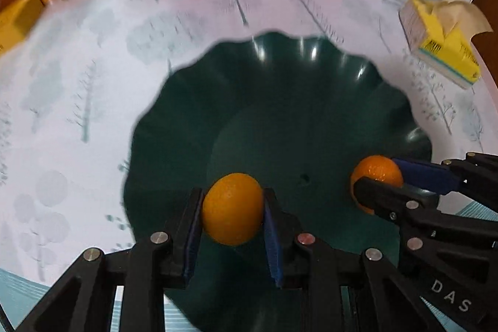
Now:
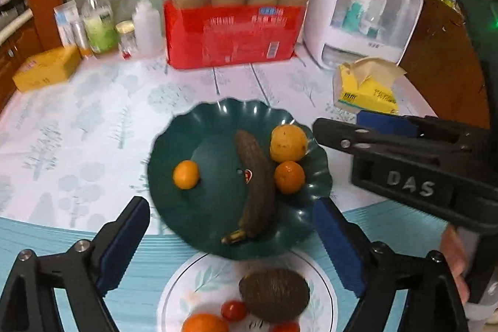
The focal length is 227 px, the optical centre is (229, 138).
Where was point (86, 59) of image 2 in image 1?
[50, 4]
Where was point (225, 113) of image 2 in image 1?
[268, 59]
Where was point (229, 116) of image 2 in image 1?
[275, 66]
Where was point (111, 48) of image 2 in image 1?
out of view
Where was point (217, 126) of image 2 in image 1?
[258, 86]
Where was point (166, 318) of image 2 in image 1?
out of view
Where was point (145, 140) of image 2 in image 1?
[124, 121]
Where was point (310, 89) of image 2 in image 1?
[377, 25]
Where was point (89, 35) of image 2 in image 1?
out of view
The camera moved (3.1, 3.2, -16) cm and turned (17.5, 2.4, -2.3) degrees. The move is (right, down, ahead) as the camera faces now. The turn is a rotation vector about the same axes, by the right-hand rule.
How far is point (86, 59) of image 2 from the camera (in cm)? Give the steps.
In image 1: (50, 4)
Lens distortion: too large to triangulate
Estimated depth ≈ 47.6 cm
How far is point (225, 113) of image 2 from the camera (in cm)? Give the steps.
In image 1: (268, 59)
Lens distortion: small
Corrected for the turn = (268, 59) rotated by (-17.5, -2.4, 2.3) degrees = (258, 133)
Disparity in x = 258 - 225 = 33 px
Pixels from centre = 258 - 229 = 29 px
Depth = (focal length × move right - pixels from centre × move ahead) / disparity = (227 × 3.1 - 29 × (-16)) / 33 = (703.7 - (-464)) / 33 = 1167.7 / 33 = 35.4 cm
